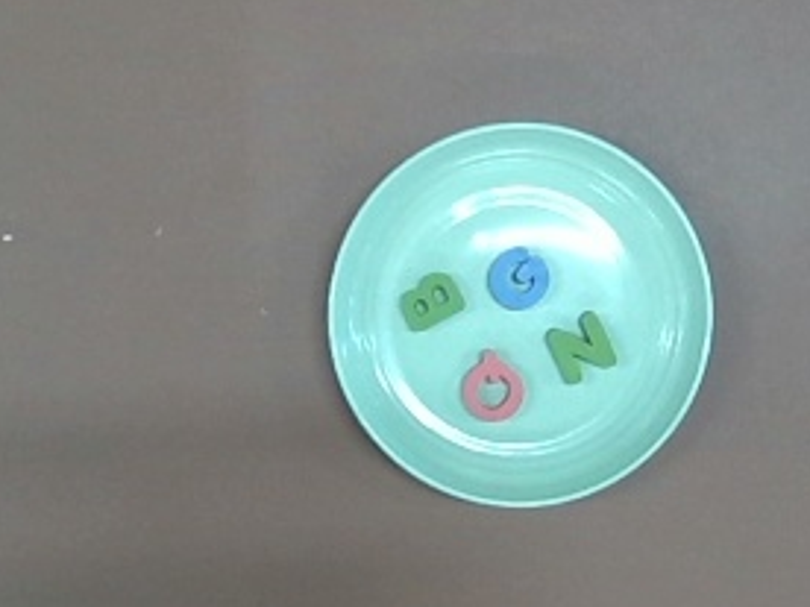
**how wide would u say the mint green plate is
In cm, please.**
19.8cm

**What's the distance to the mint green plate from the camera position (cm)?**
59.6cm

